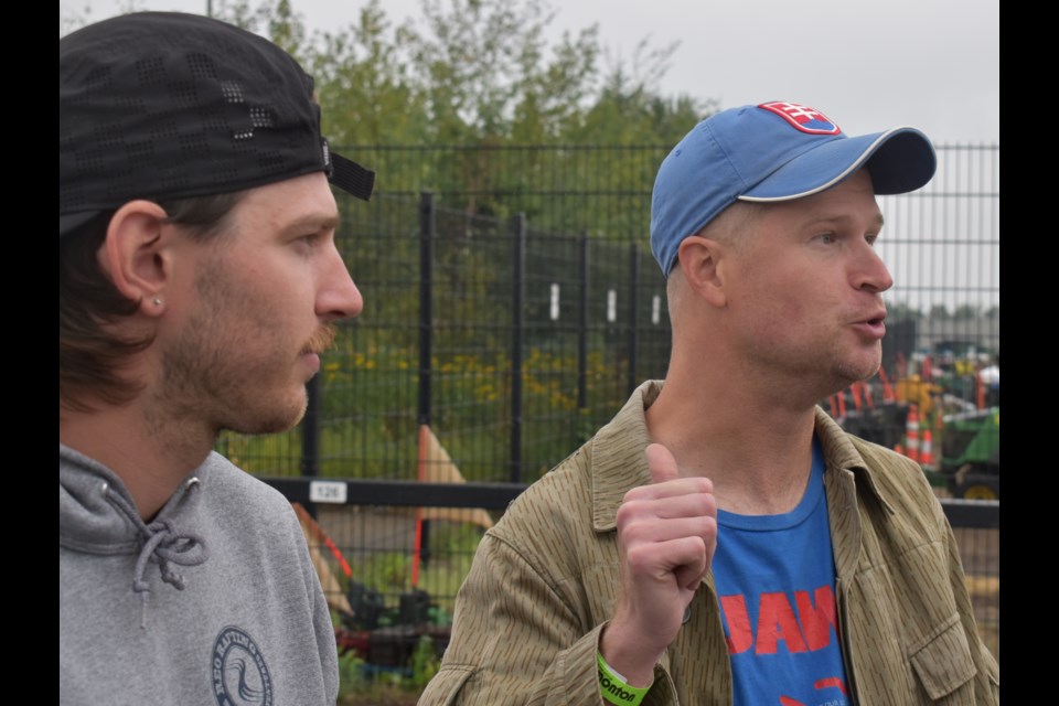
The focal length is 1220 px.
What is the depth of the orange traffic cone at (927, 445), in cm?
941.4
